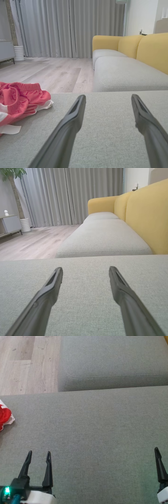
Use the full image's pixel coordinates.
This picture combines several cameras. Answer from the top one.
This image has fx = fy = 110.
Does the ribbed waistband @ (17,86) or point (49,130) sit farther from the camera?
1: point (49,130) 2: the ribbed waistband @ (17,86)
2: the ribbed waistband @ (17,86)
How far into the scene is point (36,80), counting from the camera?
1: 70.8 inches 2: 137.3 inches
1: 70.8 inches
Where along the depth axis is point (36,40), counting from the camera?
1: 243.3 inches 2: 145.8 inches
2: 145.8 inches
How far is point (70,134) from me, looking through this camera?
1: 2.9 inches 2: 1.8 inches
1: 2.9 inches
